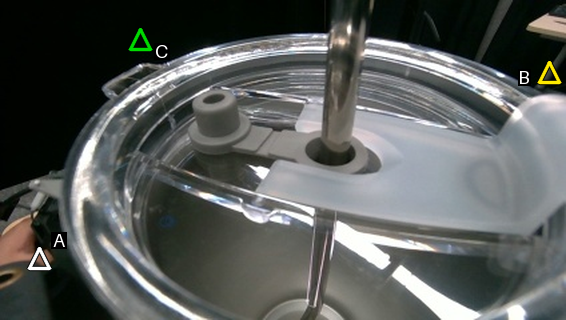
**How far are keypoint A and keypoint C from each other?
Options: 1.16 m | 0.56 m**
1.16 m

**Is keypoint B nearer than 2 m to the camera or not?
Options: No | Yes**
Yes

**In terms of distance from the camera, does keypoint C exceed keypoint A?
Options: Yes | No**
Yes

